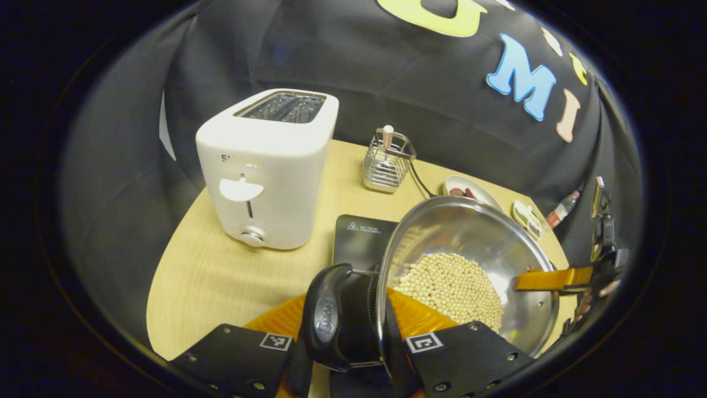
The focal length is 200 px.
Q1. Please tell me the depth of the point at (403,194) as seen from the camera. A rough figure will do.
A1. 424 millimetres

Q2. Depth reading at the point at (463,260)? A rough figure will do.
A2. 228 millimetres

Q3. More than 300 millimetres between the camera and the point at (264,192)? Yes or no?
A3. no

Q4. Is it more than 440 millimetres from the camera to the point at (488,161)? Yes or no?
A4. yes

Q5. I'd like the distance from the camera to the point at (279,271). A rough figure will do.
A5. 228 millimetres

Q6. Depth check: which is nearer the camera, the point at (295,205) or the point at (377,156)?
A6. the point at (295,205)

